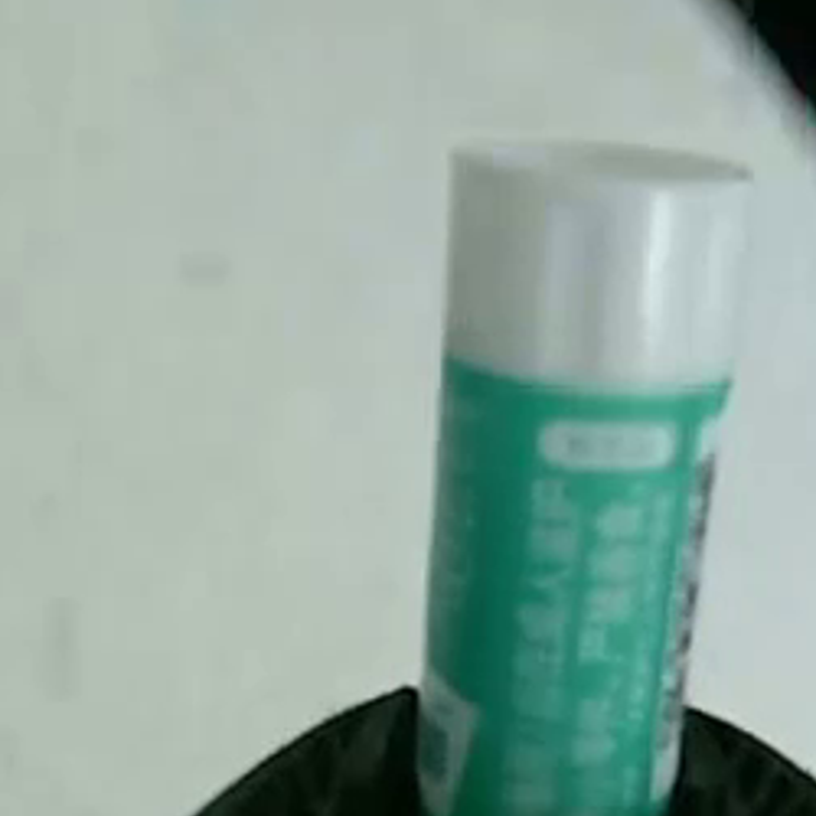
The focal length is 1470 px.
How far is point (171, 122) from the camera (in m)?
0.313
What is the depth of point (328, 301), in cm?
32.8
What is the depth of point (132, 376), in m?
0.298
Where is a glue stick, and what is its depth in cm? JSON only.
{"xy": [592, 266], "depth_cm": 10.7}
